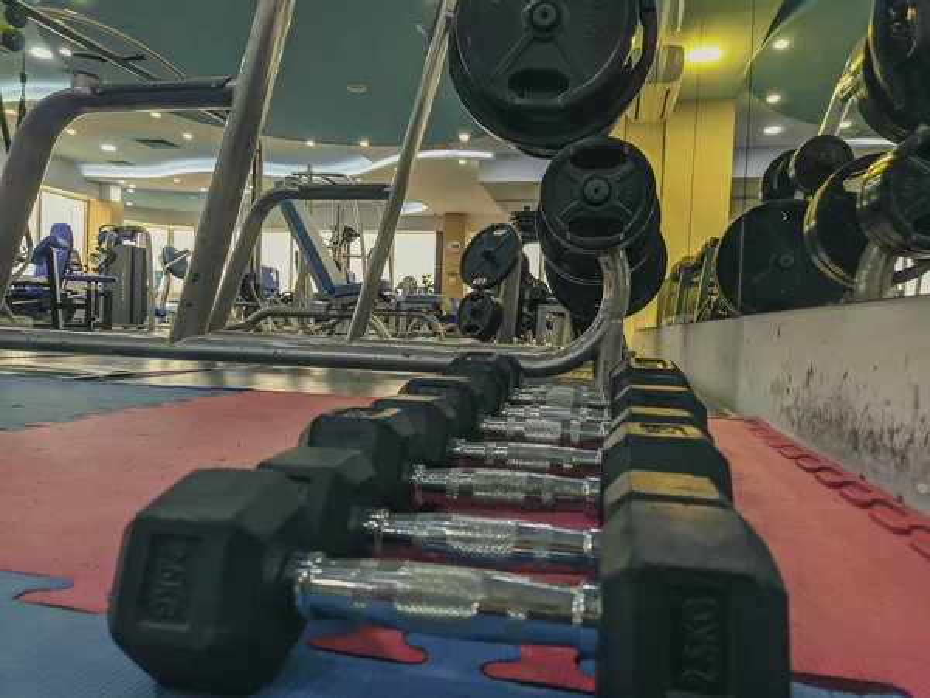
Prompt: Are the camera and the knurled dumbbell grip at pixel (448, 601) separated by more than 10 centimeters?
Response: Yes

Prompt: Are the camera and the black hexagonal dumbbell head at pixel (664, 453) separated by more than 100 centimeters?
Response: No

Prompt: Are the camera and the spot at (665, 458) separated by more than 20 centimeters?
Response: Yes

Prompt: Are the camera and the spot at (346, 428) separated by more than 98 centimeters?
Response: No

